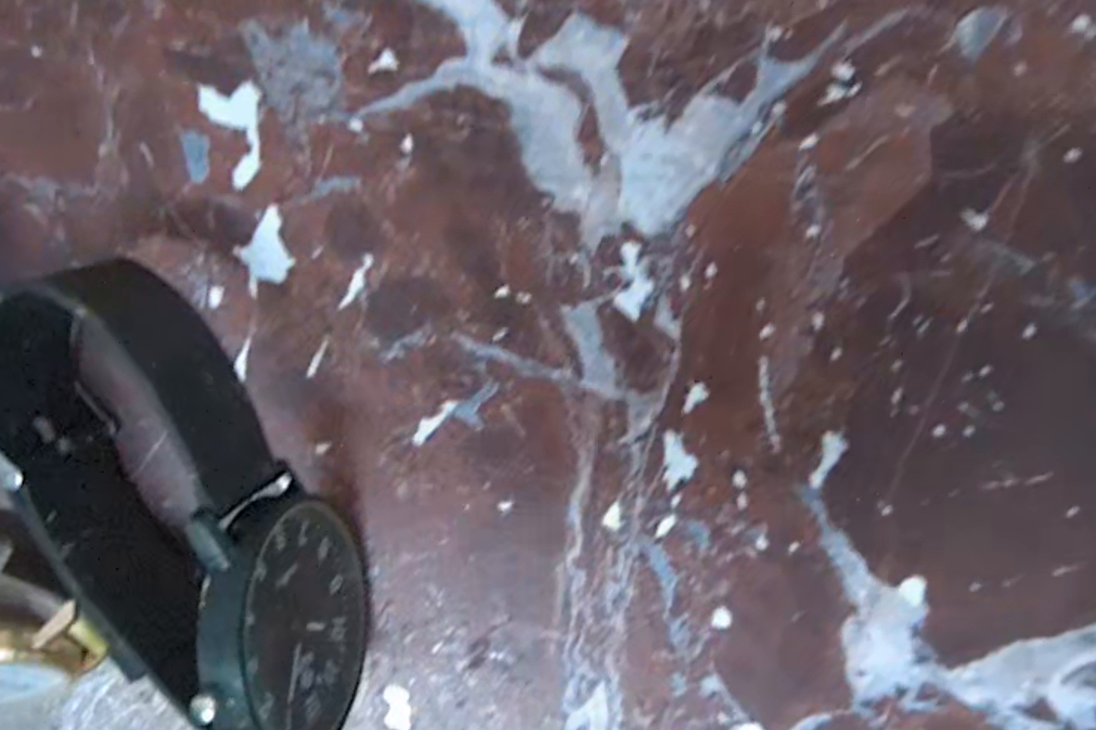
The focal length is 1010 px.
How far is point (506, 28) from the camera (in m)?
0.180
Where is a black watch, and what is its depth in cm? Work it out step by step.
Position in the image: (229, 613)
Edges: (72, 594), (273, 452)
Apparent size = √((273 - 72)² + (594 - 452)²) = 246 px
True size ≈ 3.9 cm
Depth = focal length · true size / apparent size = 1010 · 3.9 / 246 = 16.0 cm
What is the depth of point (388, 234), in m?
0.182
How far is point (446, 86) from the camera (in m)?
0.181
